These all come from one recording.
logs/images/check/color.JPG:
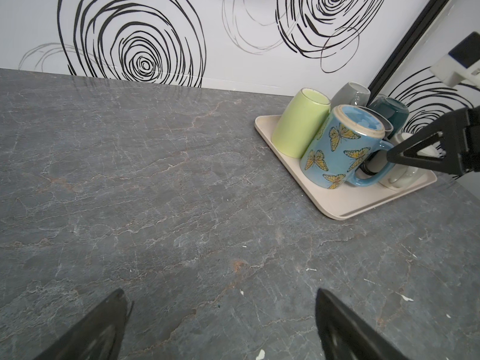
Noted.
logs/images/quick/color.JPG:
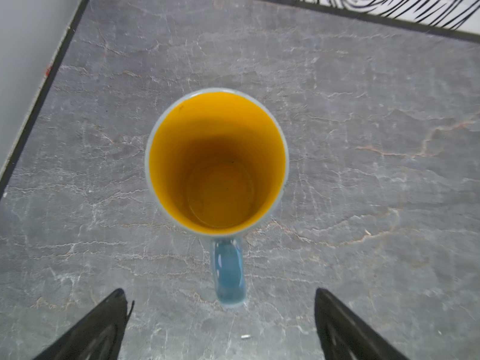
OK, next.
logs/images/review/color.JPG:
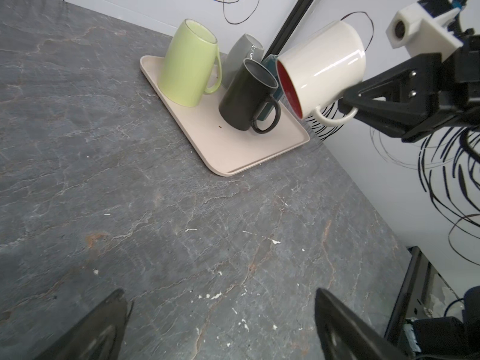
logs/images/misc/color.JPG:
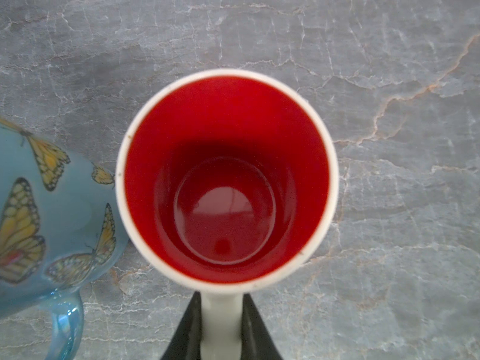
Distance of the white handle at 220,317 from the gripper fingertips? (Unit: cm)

approx 1.5 centimetres

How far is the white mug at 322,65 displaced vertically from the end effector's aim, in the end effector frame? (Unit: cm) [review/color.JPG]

9.6 centimetres up relative to the gripper axis.

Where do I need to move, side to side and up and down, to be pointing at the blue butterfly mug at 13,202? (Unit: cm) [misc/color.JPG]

7.2 centimetres to the left and 5.1 centimetres up, roughly.

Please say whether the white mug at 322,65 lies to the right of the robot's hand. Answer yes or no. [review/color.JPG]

yes

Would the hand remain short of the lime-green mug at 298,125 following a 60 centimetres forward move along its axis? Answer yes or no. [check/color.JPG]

no

